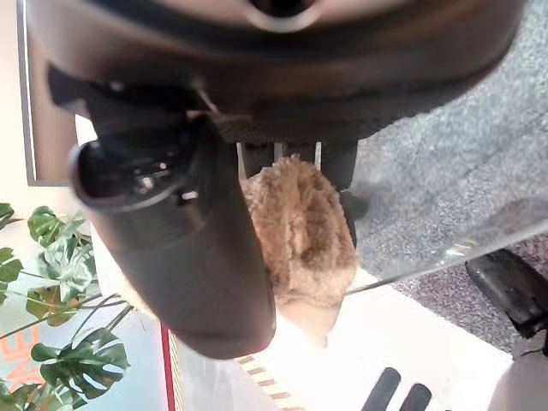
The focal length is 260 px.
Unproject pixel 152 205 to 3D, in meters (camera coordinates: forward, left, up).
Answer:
(0.053, 0.024, 0.002)

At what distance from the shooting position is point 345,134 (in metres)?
0.07

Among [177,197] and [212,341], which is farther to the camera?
[212,341]

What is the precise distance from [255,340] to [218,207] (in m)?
0.05

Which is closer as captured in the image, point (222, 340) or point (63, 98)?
point (63, 98)

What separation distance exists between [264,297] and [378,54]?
0.07m

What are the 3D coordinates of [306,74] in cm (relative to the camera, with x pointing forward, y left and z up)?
(4.9, -0.7, 2.6)

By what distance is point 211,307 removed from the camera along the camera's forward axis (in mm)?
76

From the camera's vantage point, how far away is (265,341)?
9.2 cm

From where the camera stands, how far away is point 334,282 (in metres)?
0.09

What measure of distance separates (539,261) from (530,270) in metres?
0.02

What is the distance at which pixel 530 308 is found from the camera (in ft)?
1.25

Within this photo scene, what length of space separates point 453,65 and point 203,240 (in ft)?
0.21

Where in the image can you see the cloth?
(301, 241)

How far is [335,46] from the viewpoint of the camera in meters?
0.04

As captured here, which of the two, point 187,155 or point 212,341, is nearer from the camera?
point 187,155

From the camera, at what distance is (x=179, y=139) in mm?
56

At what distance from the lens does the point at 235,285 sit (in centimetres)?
7.4
